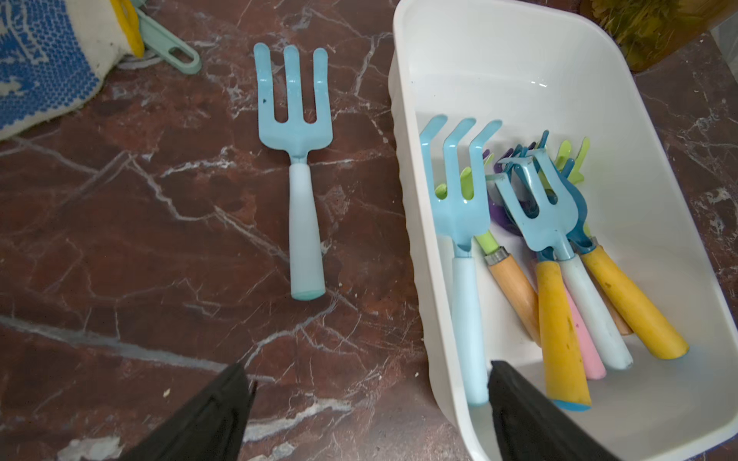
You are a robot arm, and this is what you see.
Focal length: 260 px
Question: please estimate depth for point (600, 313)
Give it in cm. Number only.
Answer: 22.5

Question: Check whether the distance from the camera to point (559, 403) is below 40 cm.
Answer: yes

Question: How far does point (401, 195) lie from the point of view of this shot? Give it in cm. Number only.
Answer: 24.8

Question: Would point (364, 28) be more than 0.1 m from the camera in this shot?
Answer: yes

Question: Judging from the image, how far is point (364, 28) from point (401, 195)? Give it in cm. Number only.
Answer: 19.2

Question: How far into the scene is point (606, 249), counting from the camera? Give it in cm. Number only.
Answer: 27.3

